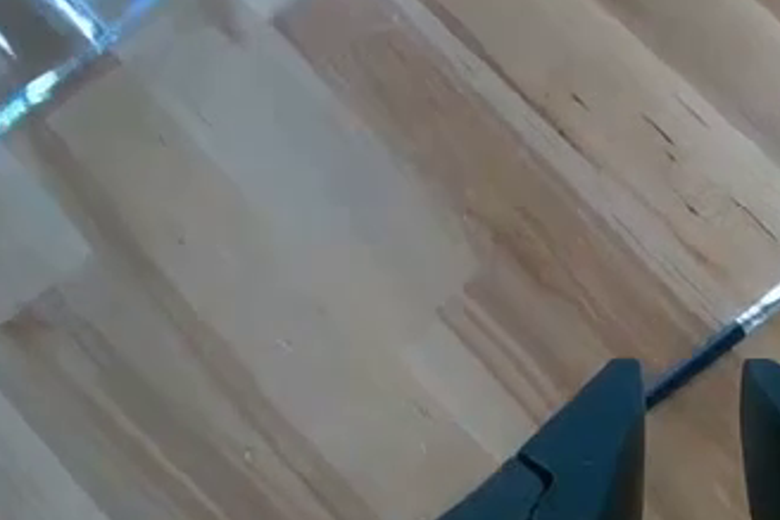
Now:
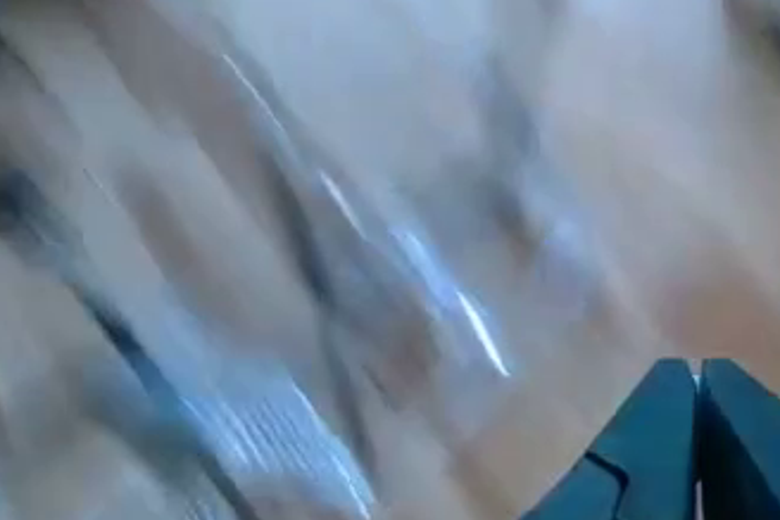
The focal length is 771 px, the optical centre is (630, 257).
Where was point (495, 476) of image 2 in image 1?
[77, 153]
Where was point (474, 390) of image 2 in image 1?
[61, 71]
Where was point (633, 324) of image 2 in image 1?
[251, 19]
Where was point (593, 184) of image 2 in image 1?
out of view
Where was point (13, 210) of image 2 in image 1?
out of view
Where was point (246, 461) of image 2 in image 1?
out of view
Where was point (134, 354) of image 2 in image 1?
out of view
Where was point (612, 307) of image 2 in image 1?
[229, 1]
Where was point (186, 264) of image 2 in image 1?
out of view
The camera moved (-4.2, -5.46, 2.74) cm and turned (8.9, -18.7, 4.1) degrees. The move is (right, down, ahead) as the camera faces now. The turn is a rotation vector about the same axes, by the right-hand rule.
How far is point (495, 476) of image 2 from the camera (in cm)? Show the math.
Match in image 1: (77, 153)
Lens distortion: too large to triangulate
Depth by eye ≈ 25.6 cm
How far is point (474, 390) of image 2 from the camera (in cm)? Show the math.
Match in image 1: (61, 71)
Lens distortion: too large to triangulate
Depth by eye ≈ 27.2 cm
